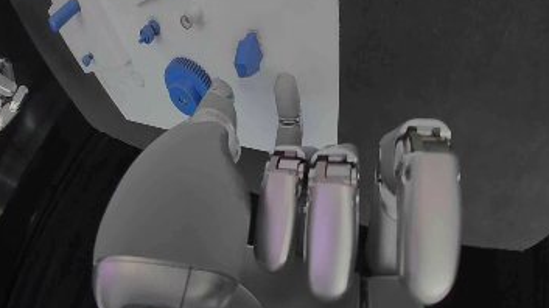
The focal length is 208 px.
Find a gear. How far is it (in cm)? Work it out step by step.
Location: (188, 83)
Edge pixels: (171, 98), (201, 67)
Size in the image = √((201 − 171)² + (98 − 67)²) = 43 px
Physical size ≈ 4.2 cm
Distance from the camera = focal length × physical size ÷ size in the image = 208 × 4.2 ÷ 43 = 20.3 cm
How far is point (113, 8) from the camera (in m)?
0.18
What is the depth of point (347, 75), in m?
0.14
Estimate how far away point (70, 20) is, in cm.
20.6
